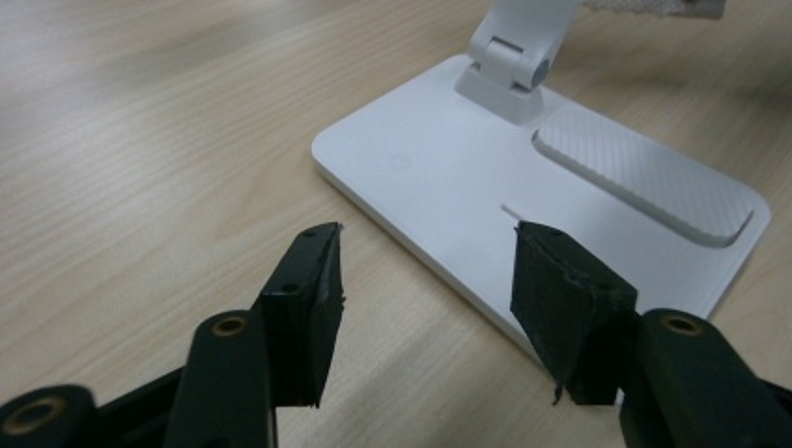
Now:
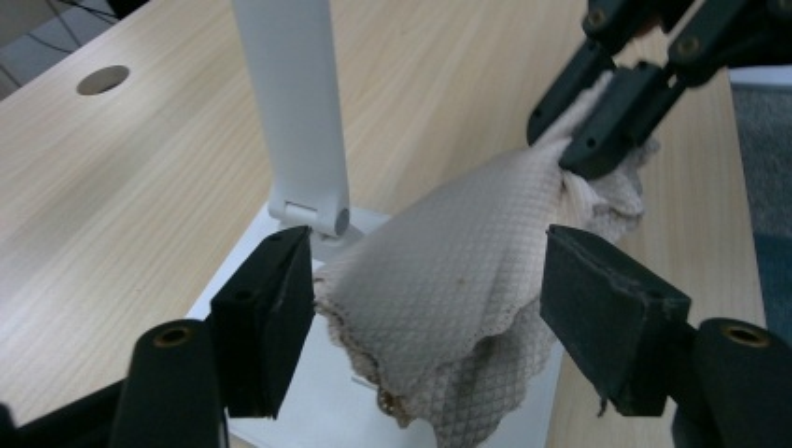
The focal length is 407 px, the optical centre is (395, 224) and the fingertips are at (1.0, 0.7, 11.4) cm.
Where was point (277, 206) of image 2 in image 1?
[481, 39]
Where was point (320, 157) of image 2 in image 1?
out of view
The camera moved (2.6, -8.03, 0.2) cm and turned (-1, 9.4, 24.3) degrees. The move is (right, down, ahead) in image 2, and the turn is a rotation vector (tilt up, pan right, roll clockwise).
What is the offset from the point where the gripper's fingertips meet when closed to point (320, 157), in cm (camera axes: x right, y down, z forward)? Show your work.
In image 1: out of view, so can't triangulate
Depth ~ 17.3 cm
Right of the camera = (x - centre x) * depth / focal length = (320 - 395) * 17.3 / 407 = -3.2 cm
Down from the camera = (y - centre y) * depth / focal length = (157 - 224) * 17.3 / 407 = -2.8 cm
From the fingertips = (right, down, depth) - fingertips = (-3.2, -2.8, 17.3) - (1.0, 0.7, 11.4) = (-4.2, -3.5, 5.9) cm
Is that point where the fingertips would close? no
